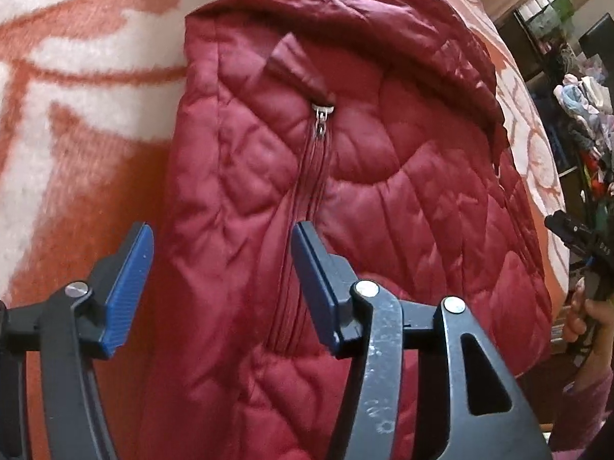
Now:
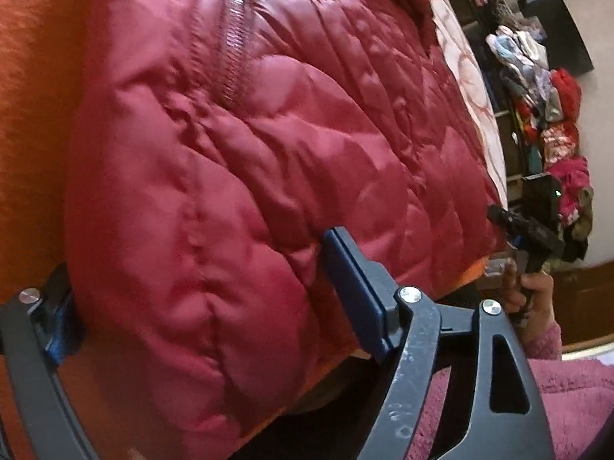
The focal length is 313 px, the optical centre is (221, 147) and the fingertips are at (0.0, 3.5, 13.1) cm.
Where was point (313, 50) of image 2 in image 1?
[373, 257]
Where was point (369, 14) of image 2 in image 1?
[438, 165]
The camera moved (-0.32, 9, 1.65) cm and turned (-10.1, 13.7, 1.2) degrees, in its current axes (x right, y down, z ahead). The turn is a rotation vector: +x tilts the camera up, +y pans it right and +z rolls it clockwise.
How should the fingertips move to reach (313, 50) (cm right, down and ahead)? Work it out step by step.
Same point in image 1: (373, 257)
Lens distortion: too large to triangulate
Estimated depth: about 16.5 cm
Right of the camera: about 5.2 cm
Down from the camera: about -5.5 cm
From the fingertips = (right, down, depth) - fingertips = (5.2, -5.5, 16.5) - (0.0, 3.5, 13.1) = (5.2, -9.0, 3.4) cm
Would closing now pinch that exact spot? no
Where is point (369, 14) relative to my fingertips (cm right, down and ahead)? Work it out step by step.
Same point in image 1: (438, 165)
Lens distortion: too large to triangulate
Estimated depth: about 23.2 cm
Right of the camera: about 12.8 cm
Down from the camera: about -11.5 cm
From the fingertips = (right, down, depth) - fingertips = (12.8, -11.5, 23.2) - (0.0, 3.5, 13.1) = (12.8, -15.0, 10.1) cm
Would closing now pinch that exact spot? no
